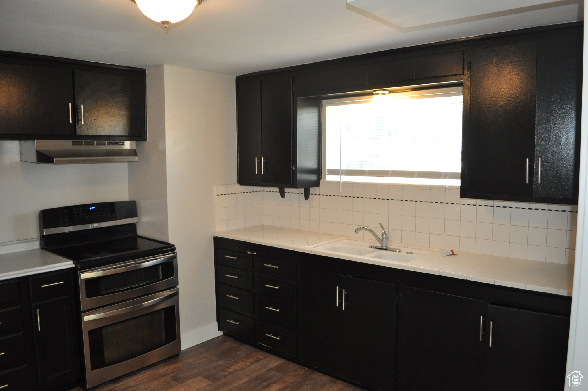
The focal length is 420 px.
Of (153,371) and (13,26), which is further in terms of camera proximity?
(153,371)

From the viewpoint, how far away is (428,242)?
313 centimetres

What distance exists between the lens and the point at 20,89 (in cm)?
287

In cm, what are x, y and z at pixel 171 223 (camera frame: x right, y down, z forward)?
(-100, 23, 347)

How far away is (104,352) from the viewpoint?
3.02 meters

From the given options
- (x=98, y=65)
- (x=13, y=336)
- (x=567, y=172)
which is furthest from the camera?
(x=98, y=65)

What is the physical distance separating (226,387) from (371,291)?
1227 mm

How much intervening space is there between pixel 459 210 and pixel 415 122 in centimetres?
72

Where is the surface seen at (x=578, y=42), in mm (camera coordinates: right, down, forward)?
(1479, -798, 2205)

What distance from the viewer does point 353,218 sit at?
354 cm

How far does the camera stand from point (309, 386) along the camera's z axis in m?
2.97

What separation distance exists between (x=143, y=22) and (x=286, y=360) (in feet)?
8.55

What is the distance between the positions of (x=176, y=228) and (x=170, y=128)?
2.68 ft

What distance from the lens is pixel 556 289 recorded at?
2.13 meters

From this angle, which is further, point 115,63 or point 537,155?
point 115,63

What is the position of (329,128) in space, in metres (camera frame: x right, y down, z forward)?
(0.31, -0.58, 3.65)

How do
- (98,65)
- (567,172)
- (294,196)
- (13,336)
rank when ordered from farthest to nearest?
(294,196) → (98,65) → (13,336) → (567,172)

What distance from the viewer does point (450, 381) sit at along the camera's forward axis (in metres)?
2.49

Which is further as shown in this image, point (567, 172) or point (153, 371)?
point (153, 371)

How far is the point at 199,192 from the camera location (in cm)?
365

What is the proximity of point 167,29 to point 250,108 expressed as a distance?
5.30ft

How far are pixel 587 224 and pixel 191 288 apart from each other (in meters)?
3.12

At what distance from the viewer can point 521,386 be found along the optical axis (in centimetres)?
225
